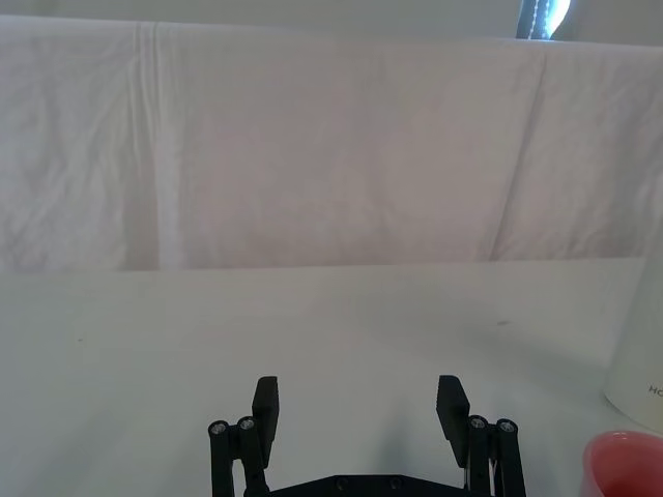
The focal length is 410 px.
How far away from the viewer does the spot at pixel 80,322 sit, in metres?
about 0.445 metres
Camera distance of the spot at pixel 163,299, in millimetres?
about 491 millimetres
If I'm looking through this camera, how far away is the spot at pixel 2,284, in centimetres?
about 51.2 centimetres
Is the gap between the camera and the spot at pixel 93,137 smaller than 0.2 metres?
no
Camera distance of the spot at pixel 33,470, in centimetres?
about 28.8 centimetres
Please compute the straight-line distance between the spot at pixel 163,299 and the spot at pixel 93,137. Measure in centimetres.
about 22.5 centimetres
